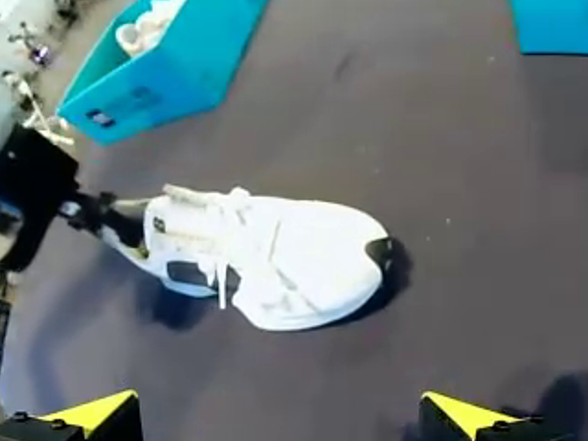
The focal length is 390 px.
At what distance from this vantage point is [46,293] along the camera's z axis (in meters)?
0.659

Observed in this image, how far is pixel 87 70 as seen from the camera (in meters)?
0.712

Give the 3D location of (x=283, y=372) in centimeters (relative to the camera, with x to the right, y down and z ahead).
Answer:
(-0.8, 13.2, 31.9)

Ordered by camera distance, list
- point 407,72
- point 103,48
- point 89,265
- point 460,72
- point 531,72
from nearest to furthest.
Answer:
point 531,72 < point 460,72 < point 407,72 < point 89,265 < point 103,48

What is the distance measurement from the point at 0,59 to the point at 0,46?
247mm

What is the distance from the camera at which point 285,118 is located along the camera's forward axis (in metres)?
0.460

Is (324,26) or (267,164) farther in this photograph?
(324,26)

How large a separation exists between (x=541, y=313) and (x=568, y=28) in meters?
0.263

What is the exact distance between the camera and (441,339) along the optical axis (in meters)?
0.261

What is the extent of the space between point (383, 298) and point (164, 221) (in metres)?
0.195

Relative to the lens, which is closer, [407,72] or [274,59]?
[407,72]

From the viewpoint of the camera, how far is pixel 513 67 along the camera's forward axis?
319 millimetres

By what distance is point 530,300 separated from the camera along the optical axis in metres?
0.237

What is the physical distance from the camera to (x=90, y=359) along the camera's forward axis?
1.587 feet

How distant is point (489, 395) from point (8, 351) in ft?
3.191

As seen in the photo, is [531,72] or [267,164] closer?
[531,72]

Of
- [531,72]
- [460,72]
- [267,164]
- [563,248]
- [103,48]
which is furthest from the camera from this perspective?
[103,48]

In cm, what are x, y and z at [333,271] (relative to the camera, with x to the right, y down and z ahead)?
(2.8, 3.6, 27.1)

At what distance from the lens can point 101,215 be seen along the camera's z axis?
0.317m

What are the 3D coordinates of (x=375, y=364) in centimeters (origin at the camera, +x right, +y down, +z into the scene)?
(6.4, 11.0, 27.9)

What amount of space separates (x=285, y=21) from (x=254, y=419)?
1.858 ft

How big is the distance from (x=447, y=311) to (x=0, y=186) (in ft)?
1.159

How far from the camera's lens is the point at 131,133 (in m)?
0.688
